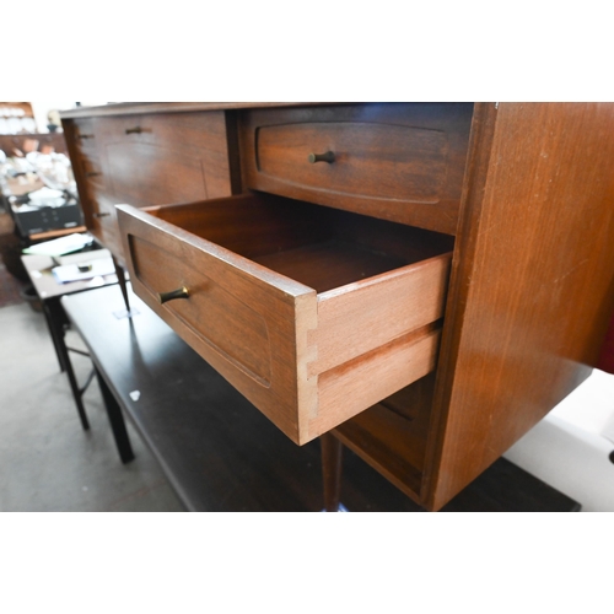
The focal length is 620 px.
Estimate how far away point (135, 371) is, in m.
1.597
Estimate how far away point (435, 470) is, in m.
0.937
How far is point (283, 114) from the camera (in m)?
1.012
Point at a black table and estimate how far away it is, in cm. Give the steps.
Pixel: (238, 431)
Edges: (62, 302), (577, 509)
Size in the image = sqrt((577 - 62)^2 + (509 - 302)^2) = 555 px
Physical size: about 122.9 cm
Depth = focal length * physical size / size in the image = 620 * 122.9 / 555 = 137.3 cm
